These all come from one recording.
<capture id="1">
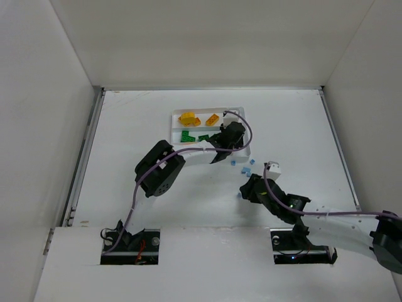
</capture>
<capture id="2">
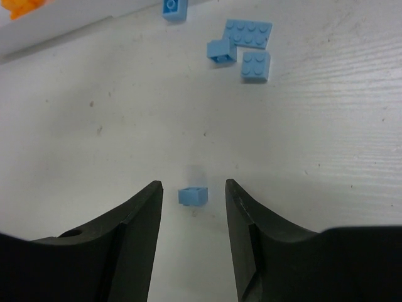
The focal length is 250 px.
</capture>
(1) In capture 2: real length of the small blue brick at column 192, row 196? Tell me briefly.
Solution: Approximately 2.1 cm.
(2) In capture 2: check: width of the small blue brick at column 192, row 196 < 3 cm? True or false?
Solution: true
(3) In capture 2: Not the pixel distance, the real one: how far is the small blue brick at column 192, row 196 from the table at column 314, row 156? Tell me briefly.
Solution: Around 8.3 cm, point to point.
